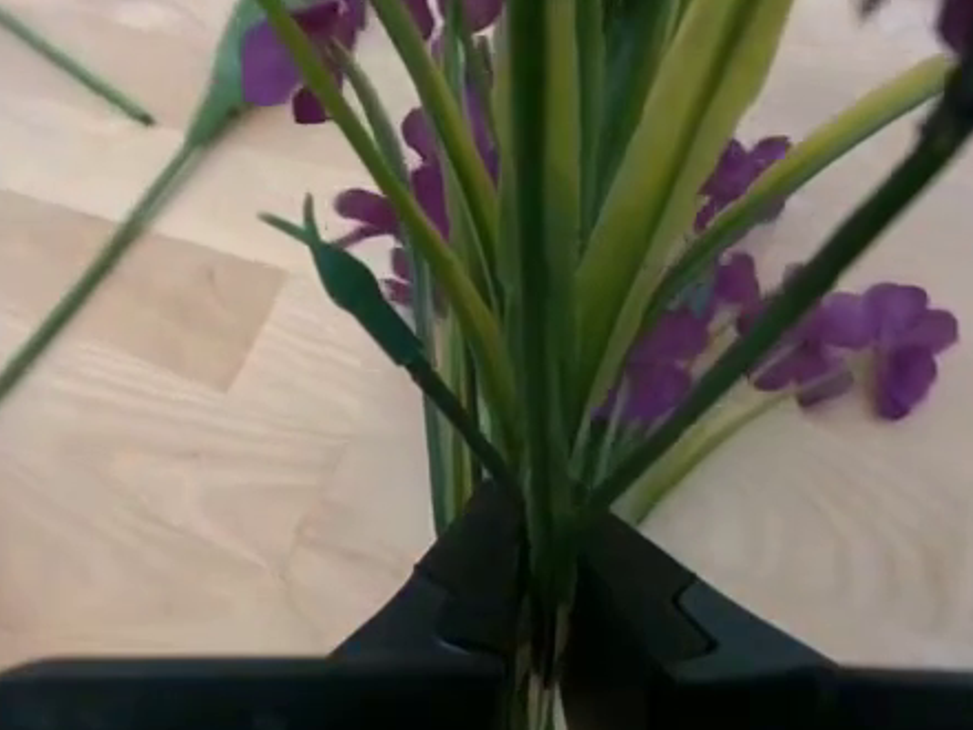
Would you mind estimating how wide the purple flower seen at 916,328 is in metres? Roughly is fine. -> 0.02
what depth is the purple flower seen at 916,328 at
Report lengths in metres. Roughly is fine. -> 0.20
In the real world, how long is the purple flower seen at 916,328 in metres? Roughly is fine. -> 0.03
